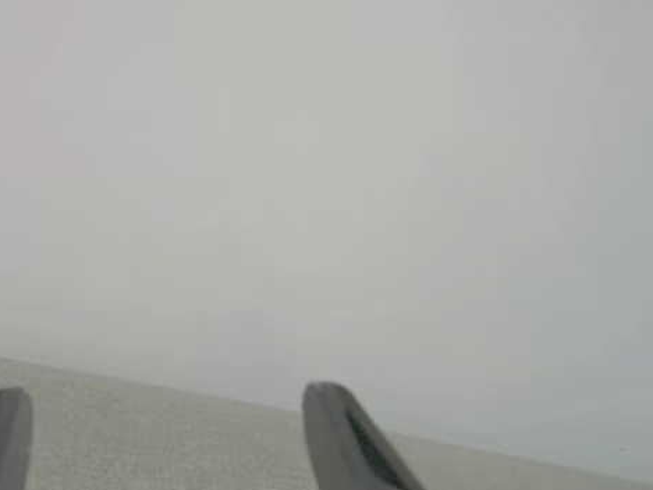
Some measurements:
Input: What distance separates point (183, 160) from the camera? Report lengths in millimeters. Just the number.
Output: 553
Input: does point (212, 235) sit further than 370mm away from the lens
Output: Yes
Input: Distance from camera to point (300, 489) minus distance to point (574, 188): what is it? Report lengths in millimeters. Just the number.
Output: -254
